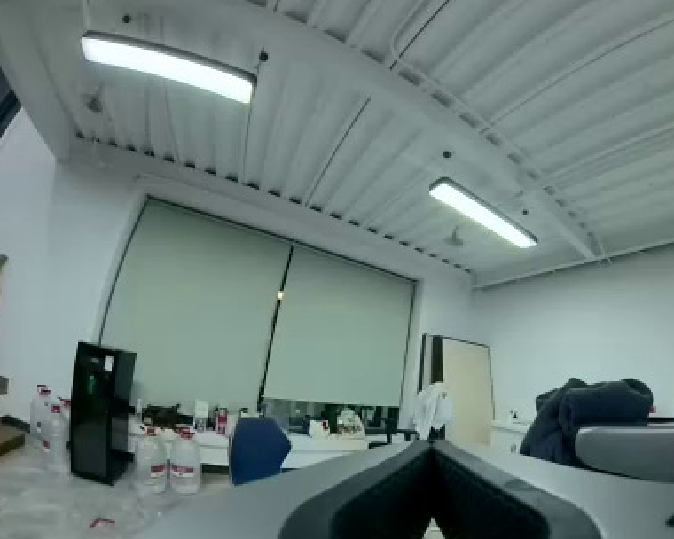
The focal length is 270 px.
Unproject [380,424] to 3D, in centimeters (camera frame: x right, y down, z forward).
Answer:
(48.2, 208.0, 321.5)

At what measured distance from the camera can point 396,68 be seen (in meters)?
1.48

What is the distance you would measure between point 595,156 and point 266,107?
2.53 metres

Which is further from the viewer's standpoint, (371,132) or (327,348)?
(327,348)

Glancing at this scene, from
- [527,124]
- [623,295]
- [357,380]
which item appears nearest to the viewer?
[527,124]

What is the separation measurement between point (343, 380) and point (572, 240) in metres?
3.11

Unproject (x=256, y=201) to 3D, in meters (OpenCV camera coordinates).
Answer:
(-0.918, -0.767, 3.160)

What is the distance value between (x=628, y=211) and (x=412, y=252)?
271.9 centimetres

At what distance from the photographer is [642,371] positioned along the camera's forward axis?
1.35m

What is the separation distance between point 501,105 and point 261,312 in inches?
118.33

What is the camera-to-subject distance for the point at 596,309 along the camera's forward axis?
2047mm

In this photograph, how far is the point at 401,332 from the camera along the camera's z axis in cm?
363.2

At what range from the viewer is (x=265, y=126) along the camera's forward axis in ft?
7.49

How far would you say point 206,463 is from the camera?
7.722 ft

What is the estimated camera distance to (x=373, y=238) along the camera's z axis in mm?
3546

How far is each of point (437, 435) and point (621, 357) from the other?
228.1 cm

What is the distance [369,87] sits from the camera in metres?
1.45

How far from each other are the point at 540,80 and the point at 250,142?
7.671ft

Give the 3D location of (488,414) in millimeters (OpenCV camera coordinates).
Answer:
(1956, 1964, 2853)

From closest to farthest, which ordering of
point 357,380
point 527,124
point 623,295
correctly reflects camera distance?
point 527,124
point 623,295
point 357,380

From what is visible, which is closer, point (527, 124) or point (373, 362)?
point (527, 124)

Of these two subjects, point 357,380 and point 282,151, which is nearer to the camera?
point 282,151

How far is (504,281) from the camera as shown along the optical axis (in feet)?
10.92
